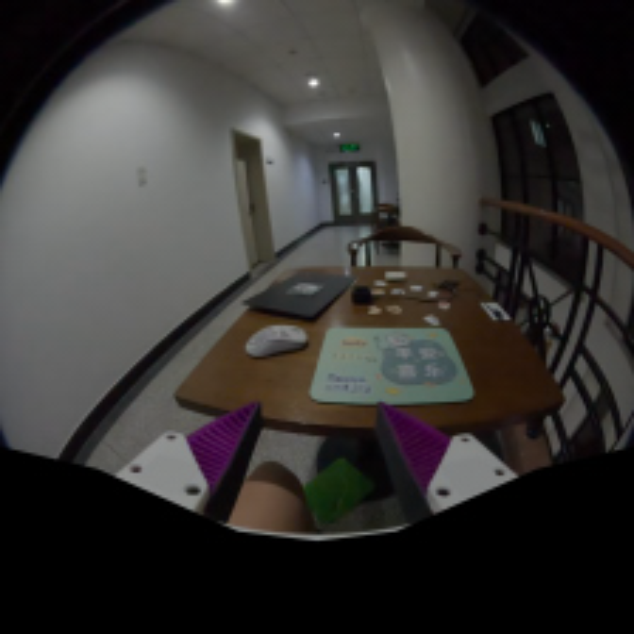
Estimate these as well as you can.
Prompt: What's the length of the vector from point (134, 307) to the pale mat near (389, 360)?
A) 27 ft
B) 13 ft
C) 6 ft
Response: C)

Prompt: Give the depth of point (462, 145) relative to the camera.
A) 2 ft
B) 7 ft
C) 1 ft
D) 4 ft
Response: D)

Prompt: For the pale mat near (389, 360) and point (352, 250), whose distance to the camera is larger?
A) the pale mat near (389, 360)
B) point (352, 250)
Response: B)

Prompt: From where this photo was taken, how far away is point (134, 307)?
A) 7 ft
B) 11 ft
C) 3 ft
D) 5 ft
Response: D)

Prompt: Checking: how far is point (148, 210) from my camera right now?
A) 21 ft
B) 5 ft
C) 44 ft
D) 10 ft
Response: B)

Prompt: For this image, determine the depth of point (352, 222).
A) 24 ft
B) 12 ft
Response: A)

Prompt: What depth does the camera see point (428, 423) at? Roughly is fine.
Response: 1 ft.

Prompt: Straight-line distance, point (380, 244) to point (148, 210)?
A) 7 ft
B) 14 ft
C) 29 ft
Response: B)

